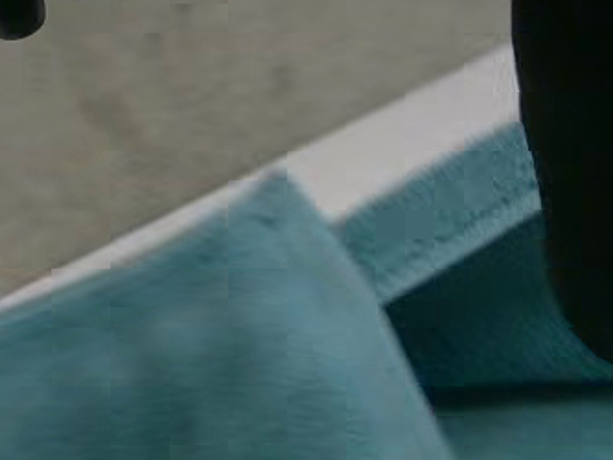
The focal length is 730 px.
**What depth would a depth sensor at the camera report for the surface at (30, 264)? A rough figure will do.**
599 millimetres

**Say the depth of the surface at (69, 159). A rough figure will do.**
606 millimetres

**distance the surface at (69, 159) and the surface at (356, 166)
A rough figure will do.**
246 millimetres

**Let me know the depth of the surface at (284, 63). A rough figure will do.**
713 millimetres

